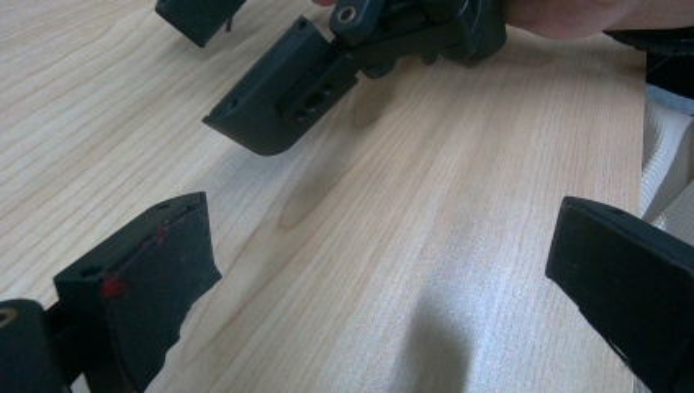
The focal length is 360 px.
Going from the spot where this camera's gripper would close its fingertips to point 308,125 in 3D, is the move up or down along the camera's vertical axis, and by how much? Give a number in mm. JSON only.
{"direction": "up", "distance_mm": 29}

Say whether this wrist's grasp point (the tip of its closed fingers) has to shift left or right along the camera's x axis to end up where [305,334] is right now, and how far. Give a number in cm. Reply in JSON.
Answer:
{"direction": "left", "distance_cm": 2.2}

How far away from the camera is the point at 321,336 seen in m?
0.11

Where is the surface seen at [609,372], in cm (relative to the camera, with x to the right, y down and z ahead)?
(8.6, 5.7, 11.5)

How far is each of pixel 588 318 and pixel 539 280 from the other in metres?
0.05

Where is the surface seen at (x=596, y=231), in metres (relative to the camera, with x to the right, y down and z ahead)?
(0.054, 0.008, 0.076)

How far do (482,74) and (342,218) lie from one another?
12.1 centimetres

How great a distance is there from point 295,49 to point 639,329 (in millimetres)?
96

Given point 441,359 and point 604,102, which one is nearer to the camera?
point 441,359

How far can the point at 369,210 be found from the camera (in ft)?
0.44

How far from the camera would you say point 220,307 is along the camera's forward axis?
109mm

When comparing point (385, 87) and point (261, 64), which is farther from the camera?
point (385, 87)

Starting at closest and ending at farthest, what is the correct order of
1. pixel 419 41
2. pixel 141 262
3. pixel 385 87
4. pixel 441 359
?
pixel 141 262 → pixel 419 41 → pixel 441 359 → pixel 385 87

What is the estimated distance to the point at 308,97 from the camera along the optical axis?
0.330 feet

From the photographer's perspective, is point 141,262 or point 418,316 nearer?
point 141,262

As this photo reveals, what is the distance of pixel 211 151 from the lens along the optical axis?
0.14 metres

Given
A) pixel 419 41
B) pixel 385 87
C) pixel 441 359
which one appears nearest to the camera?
pixel 419 41

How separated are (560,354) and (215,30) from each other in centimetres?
18.4

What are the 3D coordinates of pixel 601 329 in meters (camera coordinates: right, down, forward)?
(0.055, 0.029, 0.077)

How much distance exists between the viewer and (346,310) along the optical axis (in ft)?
0.37

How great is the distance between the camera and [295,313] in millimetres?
111

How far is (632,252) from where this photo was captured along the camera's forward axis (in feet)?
0.22

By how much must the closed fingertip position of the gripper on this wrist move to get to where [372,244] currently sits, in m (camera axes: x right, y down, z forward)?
(-0.001, 0.010, 0.014)

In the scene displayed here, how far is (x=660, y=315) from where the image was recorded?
64 millimetres

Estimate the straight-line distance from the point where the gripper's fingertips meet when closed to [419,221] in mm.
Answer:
29

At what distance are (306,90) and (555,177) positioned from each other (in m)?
0.12

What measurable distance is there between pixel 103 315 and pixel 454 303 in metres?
0.10
